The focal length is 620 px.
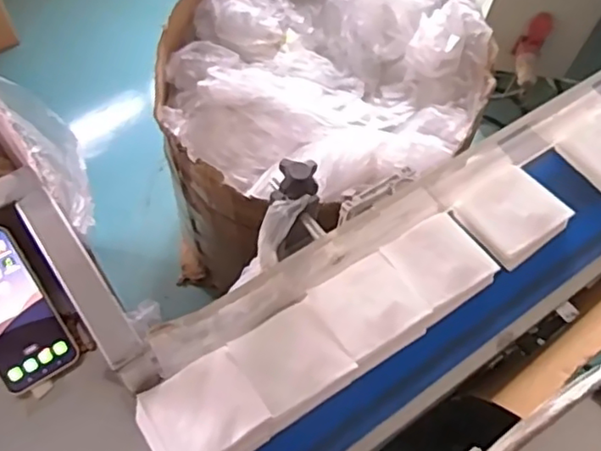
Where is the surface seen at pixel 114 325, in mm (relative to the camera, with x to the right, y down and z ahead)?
(-162, 88, 538)

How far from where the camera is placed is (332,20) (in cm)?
126.3

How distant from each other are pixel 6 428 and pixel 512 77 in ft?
4.978

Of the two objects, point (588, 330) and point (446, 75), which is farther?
point (446, 75)

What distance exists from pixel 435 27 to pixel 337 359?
76.0 cm

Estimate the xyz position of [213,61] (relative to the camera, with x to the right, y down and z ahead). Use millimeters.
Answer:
(-166, -313, 1177)

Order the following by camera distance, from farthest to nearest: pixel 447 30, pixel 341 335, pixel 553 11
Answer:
pixel 553 11
pixel 447 30
pixel 341 335

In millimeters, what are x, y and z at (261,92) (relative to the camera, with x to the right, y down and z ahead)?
(-71, -242, 1128)

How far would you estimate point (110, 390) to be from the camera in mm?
616

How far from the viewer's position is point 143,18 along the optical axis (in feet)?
8.288

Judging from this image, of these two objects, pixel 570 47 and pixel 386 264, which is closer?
pixel 386 264

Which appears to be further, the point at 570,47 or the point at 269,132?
the point at 570,47

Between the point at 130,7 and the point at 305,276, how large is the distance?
218.9cm

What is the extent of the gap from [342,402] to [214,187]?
1.755ft

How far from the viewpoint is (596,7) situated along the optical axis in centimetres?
156.0

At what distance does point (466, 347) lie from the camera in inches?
25.19

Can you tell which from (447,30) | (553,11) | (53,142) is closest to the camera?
(53,142)

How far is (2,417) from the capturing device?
0.591m

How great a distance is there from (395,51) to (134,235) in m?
0.871

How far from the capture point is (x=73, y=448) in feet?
1.969

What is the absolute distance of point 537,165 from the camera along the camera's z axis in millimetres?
787

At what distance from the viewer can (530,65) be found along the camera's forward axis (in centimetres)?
169.9

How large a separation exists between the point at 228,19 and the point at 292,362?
2.597 feet
